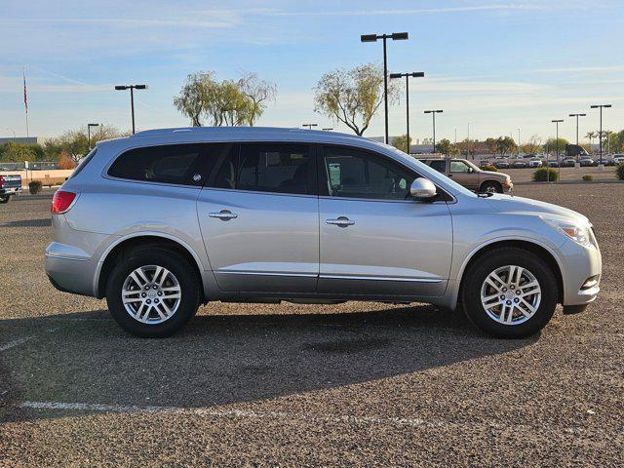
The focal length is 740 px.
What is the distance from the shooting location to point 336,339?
266 inches

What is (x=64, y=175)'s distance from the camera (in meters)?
72.6

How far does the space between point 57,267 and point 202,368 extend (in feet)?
6.48

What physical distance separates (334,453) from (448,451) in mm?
639

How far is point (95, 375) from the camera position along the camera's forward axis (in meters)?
5.70

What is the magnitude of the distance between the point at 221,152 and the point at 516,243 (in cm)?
285

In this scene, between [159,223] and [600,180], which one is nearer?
[159,223]

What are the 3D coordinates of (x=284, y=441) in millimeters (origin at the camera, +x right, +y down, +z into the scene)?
(-163, 1213, 4316)

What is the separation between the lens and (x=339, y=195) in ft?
22.1

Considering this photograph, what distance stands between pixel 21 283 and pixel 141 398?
564cm

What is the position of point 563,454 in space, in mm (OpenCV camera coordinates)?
(1391, 1224, 4086)

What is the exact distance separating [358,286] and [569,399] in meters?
2.22

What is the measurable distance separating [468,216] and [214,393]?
9.33 feet

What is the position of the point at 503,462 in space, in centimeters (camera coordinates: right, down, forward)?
(103, 124, 398)

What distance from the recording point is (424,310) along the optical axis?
8.05 m

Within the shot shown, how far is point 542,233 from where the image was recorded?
21.7 ft

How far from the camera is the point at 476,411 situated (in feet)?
15.7

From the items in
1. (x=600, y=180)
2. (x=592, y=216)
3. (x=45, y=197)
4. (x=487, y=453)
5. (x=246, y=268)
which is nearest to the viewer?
(x=487, y=453)

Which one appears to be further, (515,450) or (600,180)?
(600,180)

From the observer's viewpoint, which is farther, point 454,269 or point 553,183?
point 553,183

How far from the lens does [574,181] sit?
47.1 meters

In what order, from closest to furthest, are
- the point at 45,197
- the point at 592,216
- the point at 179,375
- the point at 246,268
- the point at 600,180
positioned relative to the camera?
1. the point at 179,375
2. the point at 246,268
3. the point at 592,216
4. the point at 45,197
5. the point at 600,180

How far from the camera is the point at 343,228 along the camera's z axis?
660cm
